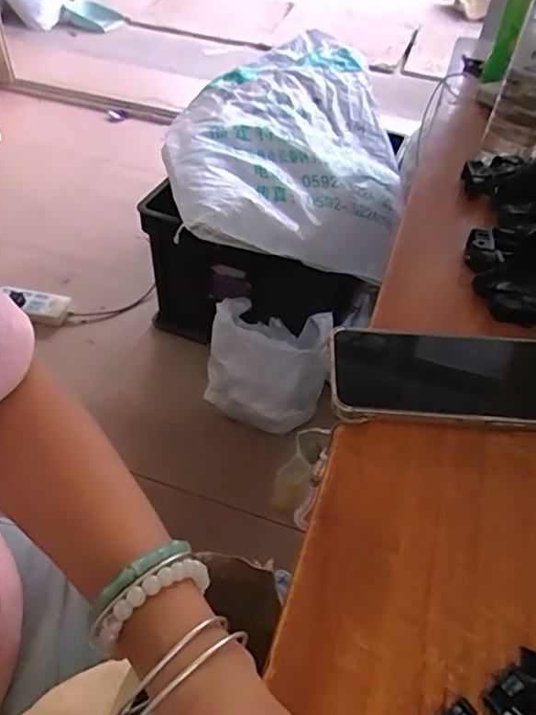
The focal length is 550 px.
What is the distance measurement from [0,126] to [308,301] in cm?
151.7

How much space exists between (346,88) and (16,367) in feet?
3.199

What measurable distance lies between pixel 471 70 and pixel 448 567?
725 millimetres

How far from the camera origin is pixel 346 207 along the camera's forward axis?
33.07 inches

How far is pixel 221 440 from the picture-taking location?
44.19 inches

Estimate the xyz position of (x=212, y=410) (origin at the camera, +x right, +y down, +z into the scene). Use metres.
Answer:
(-0.117, 0.110, 1.143)

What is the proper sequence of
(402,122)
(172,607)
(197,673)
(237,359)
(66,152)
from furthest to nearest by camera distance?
1. (402,122)
2. (66,152)
3. (237,359)
4. (172,607)
5. (197,673)

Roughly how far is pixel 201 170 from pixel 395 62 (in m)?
2.173

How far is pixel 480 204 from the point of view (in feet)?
1.810

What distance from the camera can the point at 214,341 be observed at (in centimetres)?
104.0

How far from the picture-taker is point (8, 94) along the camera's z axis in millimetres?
2031

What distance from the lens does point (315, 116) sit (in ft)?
3.201

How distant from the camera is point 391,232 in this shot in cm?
89.1

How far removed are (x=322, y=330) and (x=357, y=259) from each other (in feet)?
0.727

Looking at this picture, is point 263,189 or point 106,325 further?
point 106,325

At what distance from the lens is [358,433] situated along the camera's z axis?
13.81 inches

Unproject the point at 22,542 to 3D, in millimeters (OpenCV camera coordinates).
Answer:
(-180, 135, 400)

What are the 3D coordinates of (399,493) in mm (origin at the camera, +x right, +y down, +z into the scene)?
(78, 80, 324)

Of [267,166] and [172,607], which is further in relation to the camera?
[267,166]

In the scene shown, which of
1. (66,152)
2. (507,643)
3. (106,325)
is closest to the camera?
(507,643)

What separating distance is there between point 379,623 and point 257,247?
1.898ft

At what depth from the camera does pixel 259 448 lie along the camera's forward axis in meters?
1.080

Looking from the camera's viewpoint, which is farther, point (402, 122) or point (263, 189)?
point (402, 122)
